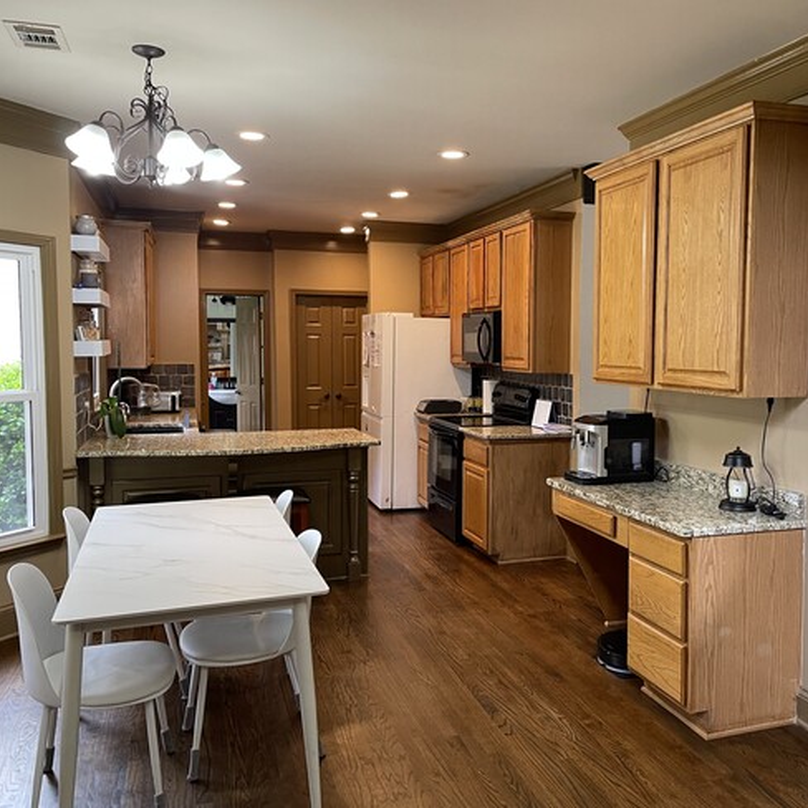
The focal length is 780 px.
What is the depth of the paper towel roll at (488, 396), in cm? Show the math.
Edge pixels: (490, 379), (488, 414)
Physical span ≈ 29.9 cm
Apparent span = sqrt((490 - 488)^2 + (414 - 379)^2) = 35 px
Depth = focal length * physical span / apparent span = 780 * 29.9 / 35 = 666.3 cm
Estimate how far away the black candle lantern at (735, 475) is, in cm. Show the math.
Edge pixels: (738, 447), (734, 511)
Physical span ≈ 26.4 cm
Apparent span = sqrt((738 - 734)^2 + (511 - 447)^2) = 64 px
Depth = focal length * physical span / apparent span = 780 * 26.4 / 64 = 321.8 cm
